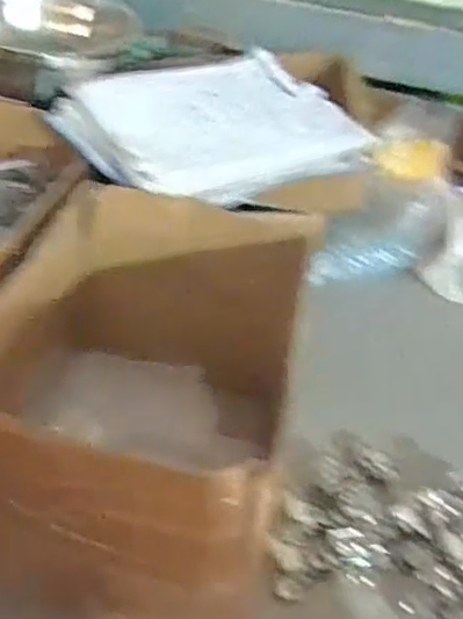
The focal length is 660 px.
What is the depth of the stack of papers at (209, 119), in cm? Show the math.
Edges: (44, 115), (374, 136)
True size ≈ 39.4 cm
Size in the image = √((374 - 44)² + (136 - 115)²) = 331 px
Depth = focal length · true size / size in the image = 660 · 39.4 / 331 = 78.6 cm
